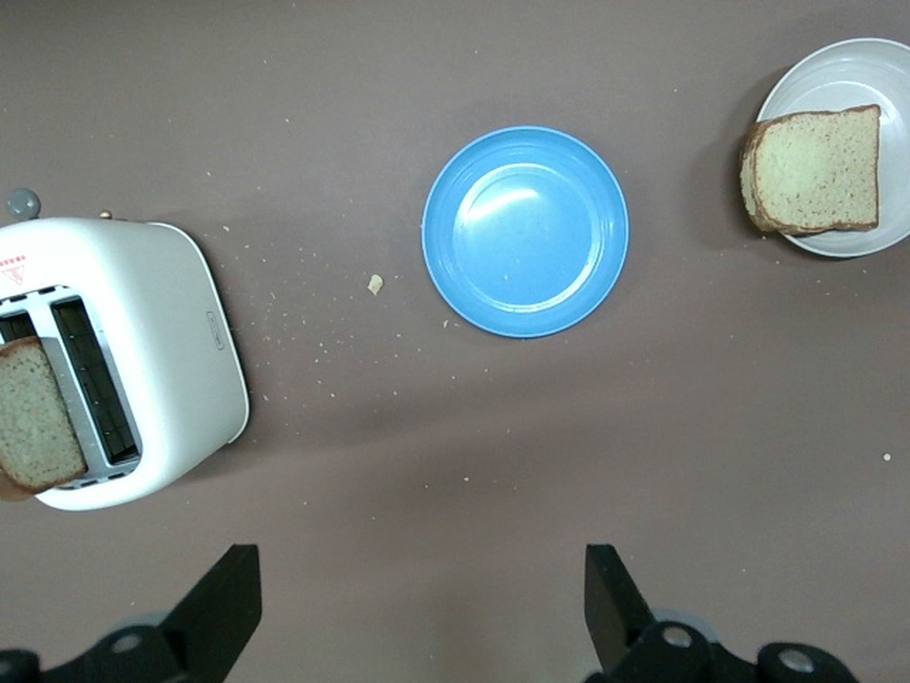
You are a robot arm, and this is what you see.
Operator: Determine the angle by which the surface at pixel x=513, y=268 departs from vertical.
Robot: 89°
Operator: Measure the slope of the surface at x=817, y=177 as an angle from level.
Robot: 10°
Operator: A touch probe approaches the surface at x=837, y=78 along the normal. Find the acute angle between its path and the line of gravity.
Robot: 11°
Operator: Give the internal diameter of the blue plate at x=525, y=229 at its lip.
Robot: 182mm
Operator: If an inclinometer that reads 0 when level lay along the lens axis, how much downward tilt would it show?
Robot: 82°
